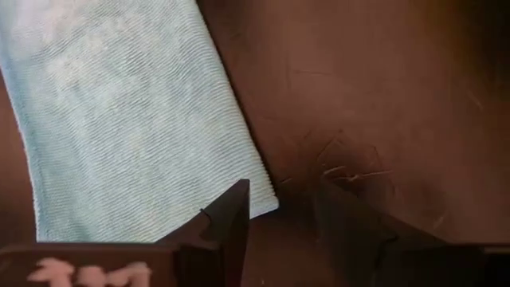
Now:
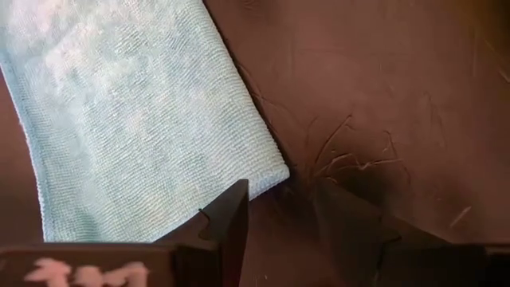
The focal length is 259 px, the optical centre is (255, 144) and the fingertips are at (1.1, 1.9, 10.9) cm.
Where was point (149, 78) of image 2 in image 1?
[151, 99]
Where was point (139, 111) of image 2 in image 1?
[139, 129]
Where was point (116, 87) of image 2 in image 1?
[118, 103]
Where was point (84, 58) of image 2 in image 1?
[88, 72]
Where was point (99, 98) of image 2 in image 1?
[100, 112]
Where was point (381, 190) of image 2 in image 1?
[368, 200]
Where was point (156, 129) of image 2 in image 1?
[155, 149]
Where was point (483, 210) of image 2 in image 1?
[461, 214]
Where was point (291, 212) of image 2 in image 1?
[285, 221]
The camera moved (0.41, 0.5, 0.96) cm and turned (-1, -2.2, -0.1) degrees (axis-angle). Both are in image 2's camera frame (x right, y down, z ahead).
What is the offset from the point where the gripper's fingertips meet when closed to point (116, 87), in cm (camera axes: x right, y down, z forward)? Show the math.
Same point in image 1: (118, 103)
Lens distortion: small
With the camera's turn undone = (118, 103) rotated by (1, 2.2, 0.1) degrees = (130, 99)
Disparity in x = 130 - 116 = 14 px
Pixels from centre = 130 - 255 = -125 px
Depth = (focal length · move right - pixels from centre · move ahead) / disparity = (259 · 0.41 - (-125) · 0.96) / 14 = (106.19 - (-120)) / 14 = 226.19 / 14 = 16.2 cm
Right of the camera = (x - centre x) · depth / focal length = (116 - 255) · 16.2 / 259 = -8.7 cm
Down from the camera = (y - centre y) · depth / focal length = (87 - 144) · 16.2 / 259 = -3.6 cm
Offset = (right, down, depth) - fingertips = (-8.7, -3.6, 16.2) - (1.1, 1.9, 10.9) = (-9.8, -5.5, 5.3) cm
Between the fingers? no
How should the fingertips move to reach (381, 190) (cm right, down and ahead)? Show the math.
Same point in image 1: (368, 200)
Lens distortion: small
With the camera's turn undone = (368, 200) rotated by (1, 2.2, 0.1) degrees = (380, 196)
Disparity in y = 196 - 190 = 6 px, too small to triangulate
Estimated depth ≈ 11.8 cm
Right of the camera = (x - centre x) · depth / focal length = (381 - 255) · 11.8 / 259 = 5.7 cm
Down from the camera = (y - centre y) · depth / focal length = (190 - 144) · 11.8 / 259 = 2.1 cm
Offset = (right, down, depth) - fingertips = (5.7, 2.1, 11.8) - (1.1, 1.9, 10.9) = (4.6, 0.2, 0.9) cm
Between the fingers? maybe
